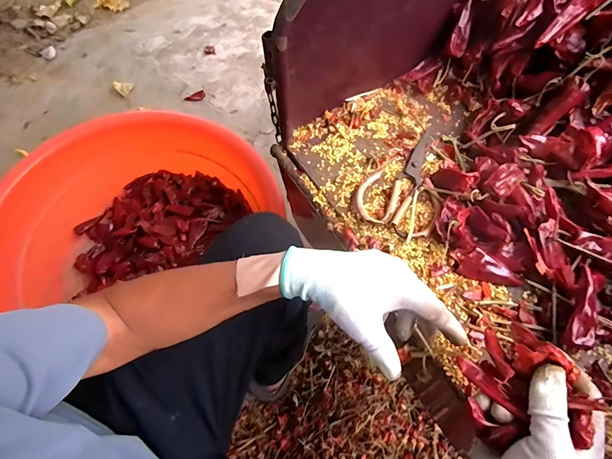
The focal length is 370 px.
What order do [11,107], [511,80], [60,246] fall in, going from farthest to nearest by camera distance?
[11,107] > [60,246] > [511,80]

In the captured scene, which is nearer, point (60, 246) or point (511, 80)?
point (511, 80)

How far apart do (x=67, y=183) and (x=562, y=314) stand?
3.025 feet

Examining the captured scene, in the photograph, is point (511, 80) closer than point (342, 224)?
No

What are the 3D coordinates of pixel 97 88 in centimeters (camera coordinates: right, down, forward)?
(-67.6, -45.8, 118.5)

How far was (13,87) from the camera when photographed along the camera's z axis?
3.870 ft

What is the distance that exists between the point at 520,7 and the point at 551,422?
526mm

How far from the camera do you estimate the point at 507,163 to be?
1.553ft

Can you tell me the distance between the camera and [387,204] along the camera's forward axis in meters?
0.49

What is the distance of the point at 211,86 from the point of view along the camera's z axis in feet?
3.82

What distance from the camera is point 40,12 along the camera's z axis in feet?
4.52

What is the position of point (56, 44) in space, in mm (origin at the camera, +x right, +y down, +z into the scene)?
(-881, -653, 1292)

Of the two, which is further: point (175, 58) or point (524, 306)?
point (175, 58)

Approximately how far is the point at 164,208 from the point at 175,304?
0.58 metres

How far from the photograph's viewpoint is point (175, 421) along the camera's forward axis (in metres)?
0.41

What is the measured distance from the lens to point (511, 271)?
1.420 feet

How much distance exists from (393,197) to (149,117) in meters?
0.61

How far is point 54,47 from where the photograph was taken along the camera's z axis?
127.9 centimetres

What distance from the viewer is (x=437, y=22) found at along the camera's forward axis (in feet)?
1.88

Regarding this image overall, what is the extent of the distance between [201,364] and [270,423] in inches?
16.18

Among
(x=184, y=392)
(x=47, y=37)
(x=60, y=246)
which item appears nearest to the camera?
(x=184, y=392)

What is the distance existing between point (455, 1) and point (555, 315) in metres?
0.46

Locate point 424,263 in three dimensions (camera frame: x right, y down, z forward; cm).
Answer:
(14.7, 4.2, 45.3)
